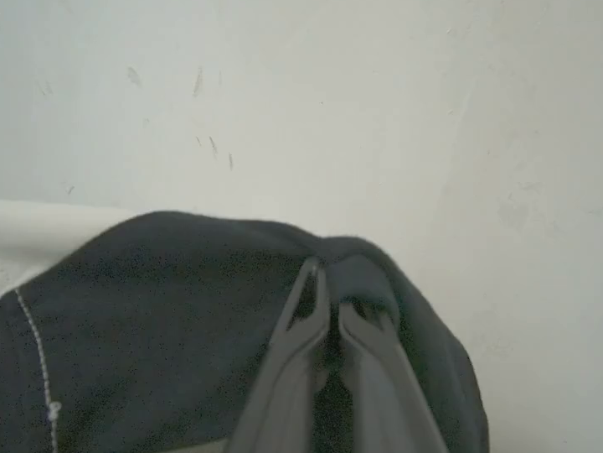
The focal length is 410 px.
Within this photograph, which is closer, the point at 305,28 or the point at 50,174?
the point at 305,28

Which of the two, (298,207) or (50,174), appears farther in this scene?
(50,174)

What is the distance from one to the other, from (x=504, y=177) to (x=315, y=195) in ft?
0.56

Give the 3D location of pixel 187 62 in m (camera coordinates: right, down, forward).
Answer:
(-0.101, -0.144, 0.367)

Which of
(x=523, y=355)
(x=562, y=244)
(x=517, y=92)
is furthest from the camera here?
(x=523, y=355)

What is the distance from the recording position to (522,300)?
0.38 m

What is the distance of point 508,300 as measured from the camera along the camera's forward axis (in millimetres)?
387

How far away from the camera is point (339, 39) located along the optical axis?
0.32 meters

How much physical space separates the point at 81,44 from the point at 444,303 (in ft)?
1.38

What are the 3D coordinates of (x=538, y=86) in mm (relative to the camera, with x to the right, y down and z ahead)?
(181, -107, 298)

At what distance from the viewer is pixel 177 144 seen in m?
0.41

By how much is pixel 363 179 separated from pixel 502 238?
13.6 cm

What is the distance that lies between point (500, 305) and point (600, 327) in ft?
0.31

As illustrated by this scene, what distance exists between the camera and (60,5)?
1.223ft

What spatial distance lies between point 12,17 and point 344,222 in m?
0.36

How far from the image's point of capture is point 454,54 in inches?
12.01

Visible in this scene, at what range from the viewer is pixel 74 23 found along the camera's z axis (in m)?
0.38

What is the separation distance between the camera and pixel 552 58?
28.7cm

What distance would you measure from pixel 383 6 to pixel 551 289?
29.2 centimetres

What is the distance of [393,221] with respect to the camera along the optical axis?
38.3 cm

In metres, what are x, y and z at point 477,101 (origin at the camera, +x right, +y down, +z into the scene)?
(0.140, -0.099, 0.316)

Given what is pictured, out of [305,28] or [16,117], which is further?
[16,117]

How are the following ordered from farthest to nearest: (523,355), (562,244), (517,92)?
1. (523,355)
2. (562,244)
3. (517,92)
